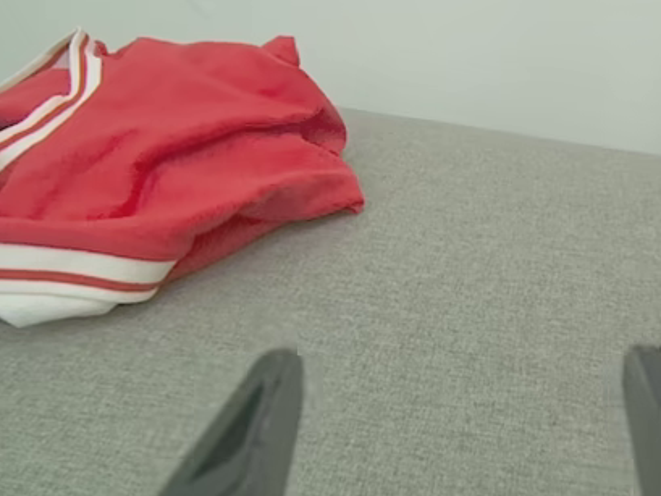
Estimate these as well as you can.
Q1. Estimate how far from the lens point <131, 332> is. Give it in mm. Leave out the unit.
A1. 297

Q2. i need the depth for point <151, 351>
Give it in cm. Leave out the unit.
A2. 28.7

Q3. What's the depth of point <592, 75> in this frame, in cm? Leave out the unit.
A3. 62.6

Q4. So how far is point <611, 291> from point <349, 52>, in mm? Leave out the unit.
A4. 428

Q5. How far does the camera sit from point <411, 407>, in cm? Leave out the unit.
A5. 25.4

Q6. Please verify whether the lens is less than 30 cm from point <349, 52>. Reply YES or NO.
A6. NO

